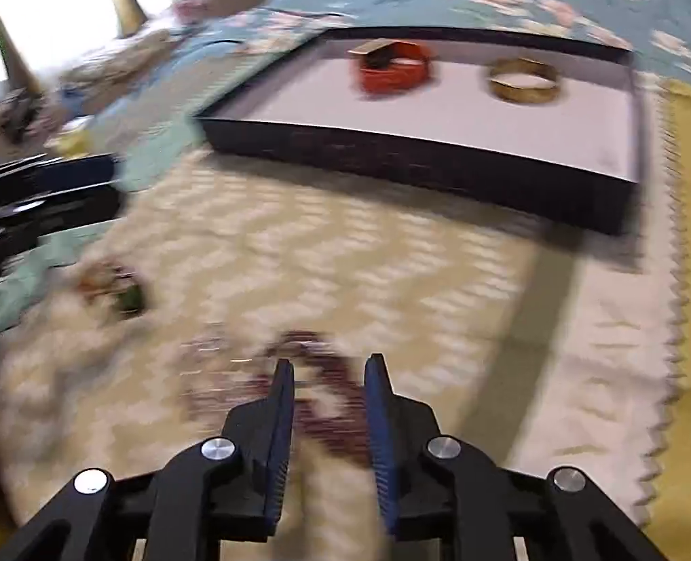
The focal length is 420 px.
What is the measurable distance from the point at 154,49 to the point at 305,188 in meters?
2.31

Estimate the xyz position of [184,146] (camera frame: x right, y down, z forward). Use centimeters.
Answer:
(-13.9, -11.7, 33.2)

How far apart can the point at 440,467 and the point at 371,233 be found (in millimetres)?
146

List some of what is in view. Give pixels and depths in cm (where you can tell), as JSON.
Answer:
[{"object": "beaded bracelets", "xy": [323, 410]}, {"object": "watch band", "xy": [394, 68]}, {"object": "navy box", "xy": [425, 166], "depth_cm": 20.7}]

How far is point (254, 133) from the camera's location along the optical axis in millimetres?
263

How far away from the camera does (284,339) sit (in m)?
0.18

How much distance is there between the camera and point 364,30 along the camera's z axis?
352 mm

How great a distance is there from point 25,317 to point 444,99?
0.34 metres

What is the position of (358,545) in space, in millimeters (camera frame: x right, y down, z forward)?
(5, 85, 115)

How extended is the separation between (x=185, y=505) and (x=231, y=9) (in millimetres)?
2819

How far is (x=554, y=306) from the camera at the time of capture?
0.512ft

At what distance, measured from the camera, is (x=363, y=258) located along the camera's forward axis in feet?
0.65

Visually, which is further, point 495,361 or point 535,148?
point 535,148

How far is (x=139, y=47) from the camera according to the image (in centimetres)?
184.4

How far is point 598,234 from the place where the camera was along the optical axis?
17.3cm

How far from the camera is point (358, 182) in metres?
0.24

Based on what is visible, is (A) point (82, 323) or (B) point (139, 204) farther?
(B) point (139, 204)

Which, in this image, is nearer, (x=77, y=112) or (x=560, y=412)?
(x=560, y=412)
